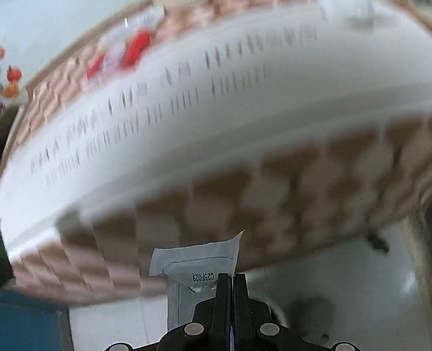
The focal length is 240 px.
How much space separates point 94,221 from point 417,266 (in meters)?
1.011

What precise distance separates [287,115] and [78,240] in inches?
9.09

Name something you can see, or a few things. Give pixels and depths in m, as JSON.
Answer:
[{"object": "flat white sachet", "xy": [192, 266], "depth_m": 0.130}]

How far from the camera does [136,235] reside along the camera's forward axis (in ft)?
0.758

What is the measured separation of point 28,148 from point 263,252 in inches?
16.60

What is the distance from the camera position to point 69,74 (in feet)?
1.344

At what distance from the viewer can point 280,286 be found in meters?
0.779

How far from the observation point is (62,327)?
0.949m

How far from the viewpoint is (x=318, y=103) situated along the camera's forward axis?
0.552ft

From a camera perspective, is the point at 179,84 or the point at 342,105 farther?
the point at 179,84

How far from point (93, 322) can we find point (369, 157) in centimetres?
130.2

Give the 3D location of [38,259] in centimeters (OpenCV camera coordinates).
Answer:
(-23.5, 9.7, 24.1)

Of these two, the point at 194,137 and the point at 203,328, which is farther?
the point at 194,137

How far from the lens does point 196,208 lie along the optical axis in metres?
0.210

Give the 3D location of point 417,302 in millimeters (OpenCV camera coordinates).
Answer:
(751, 434, 567)

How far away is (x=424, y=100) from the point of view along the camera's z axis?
14.1cm

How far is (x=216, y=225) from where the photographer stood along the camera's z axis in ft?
0.791

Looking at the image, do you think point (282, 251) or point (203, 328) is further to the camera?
point (282, 251)
